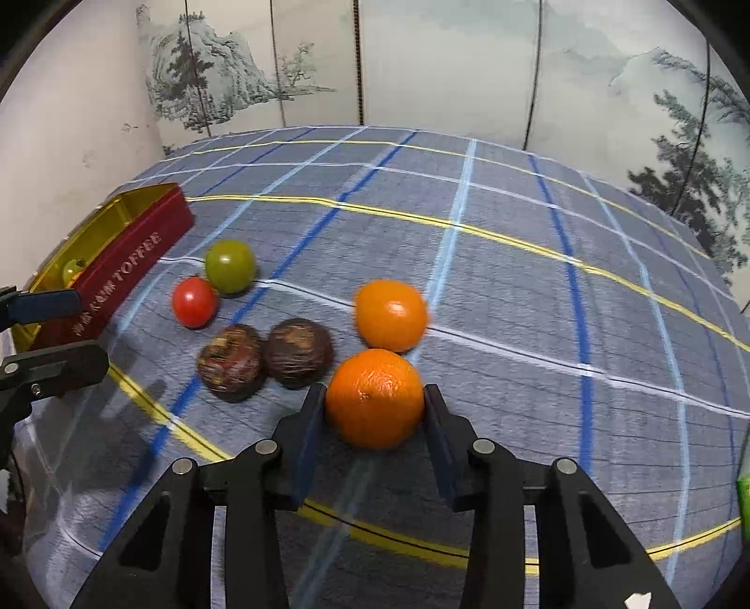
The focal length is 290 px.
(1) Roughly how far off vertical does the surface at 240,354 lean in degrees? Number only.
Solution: 70
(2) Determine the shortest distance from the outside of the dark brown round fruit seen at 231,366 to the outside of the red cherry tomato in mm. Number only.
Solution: 35
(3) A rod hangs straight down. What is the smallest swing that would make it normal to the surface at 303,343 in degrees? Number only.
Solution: 8
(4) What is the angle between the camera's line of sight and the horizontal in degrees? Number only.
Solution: 48
